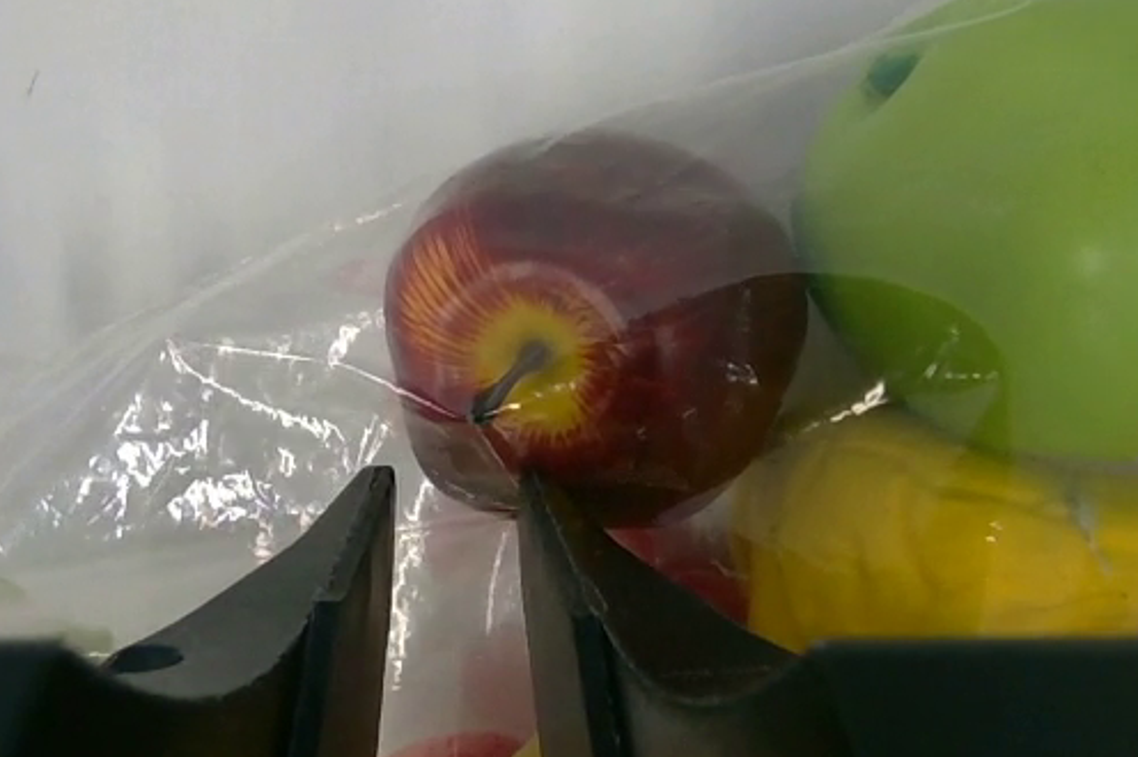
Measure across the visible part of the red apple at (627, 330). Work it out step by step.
Real span ≈ 6.8 cm
Edges: (386, 300), (798, 352)
Span in the image = √((798 - 386)² + (352 - 300)²) = 415 px
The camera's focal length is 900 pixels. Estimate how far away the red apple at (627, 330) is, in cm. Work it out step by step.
Depth = focal length · real span / span in the image = 900 · 6.8 / 415 = 14.7 cm
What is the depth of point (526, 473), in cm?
14.2
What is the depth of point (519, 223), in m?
0.142
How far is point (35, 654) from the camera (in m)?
0.034
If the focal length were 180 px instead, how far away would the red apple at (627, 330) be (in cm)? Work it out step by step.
Depth = focal length · real span / span in the image = 180 · 6.8 / 415 = 2.9 cm
